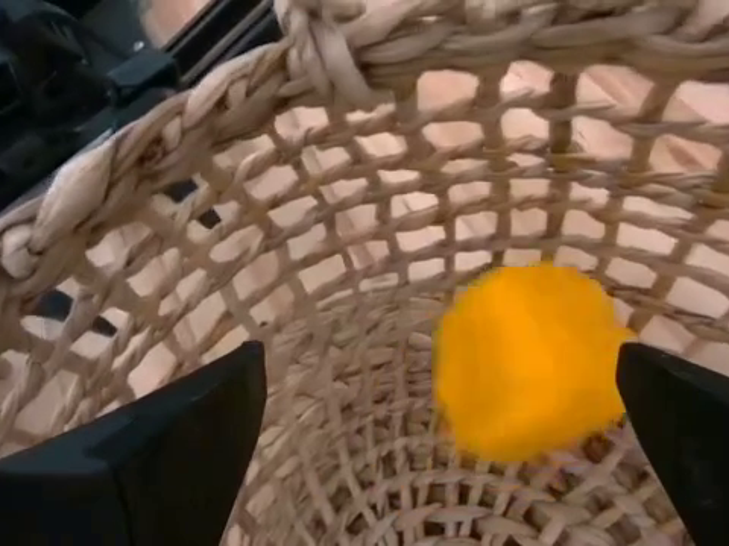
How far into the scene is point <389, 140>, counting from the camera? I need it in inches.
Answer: Approximately 6.2 in
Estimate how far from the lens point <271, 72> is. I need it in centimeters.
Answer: Approximately 11.3 cm
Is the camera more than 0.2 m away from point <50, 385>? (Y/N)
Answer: N
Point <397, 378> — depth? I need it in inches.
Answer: Approximately 10.5 in
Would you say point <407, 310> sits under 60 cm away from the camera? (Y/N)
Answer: Y
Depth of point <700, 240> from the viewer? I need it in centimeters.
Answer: Approximately 16.1 cm
